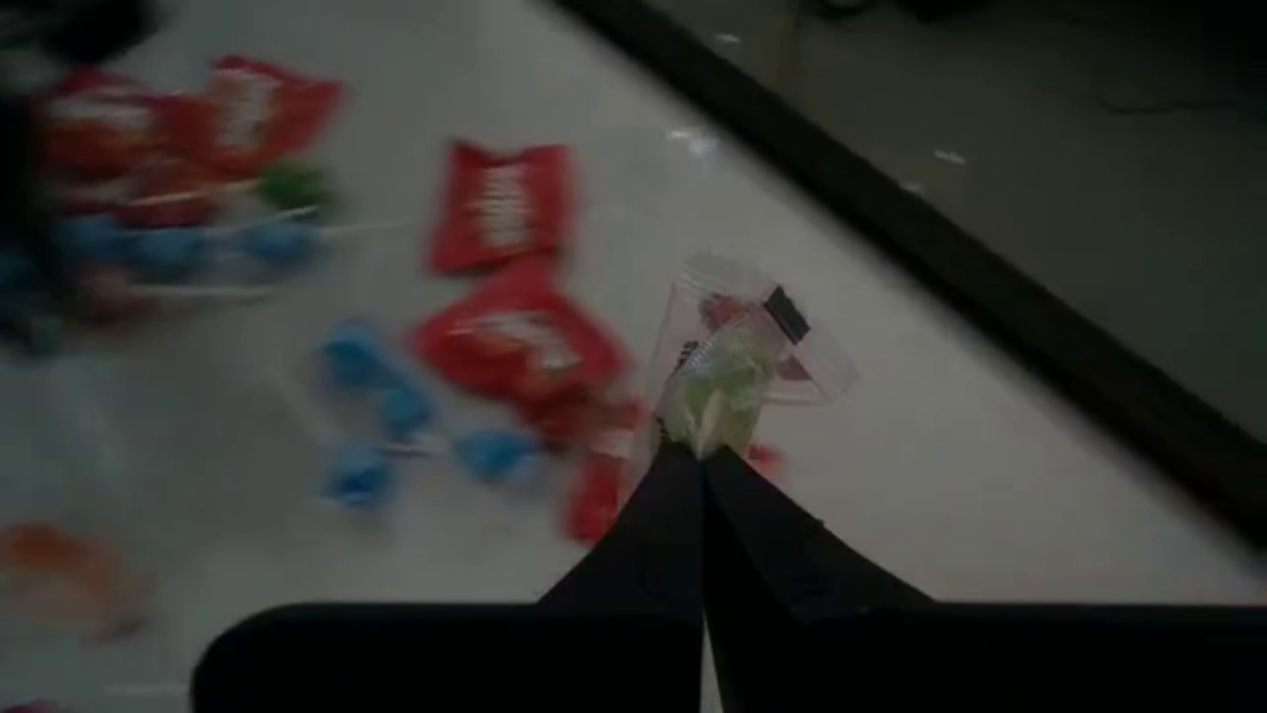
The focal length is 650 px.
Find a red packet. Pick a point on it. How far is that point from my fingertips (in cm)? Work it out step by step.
Where the fingertips would meet: at (701, 469), depth ≈ 10.9 cm
Red packet: at (507, 201), depth ≈ 32.8 cm
Ahead = object depth - fingertip depth = 32.8 - 10.9 = 21.9 cm
Right of the fingertips ≈ -7.7 cm
Down from the fingertips ≈ -9.9 cm
Total distance = sqrt(ahead^2 + right^2 + down^2) = sqrt(21.9^2 + (-7.7)^2 + (-9.9)^2) = 25.2 cm
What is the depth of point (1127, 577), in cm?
26.6
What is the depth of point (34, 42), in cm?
21.3
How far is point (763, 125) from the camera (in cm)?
37.3
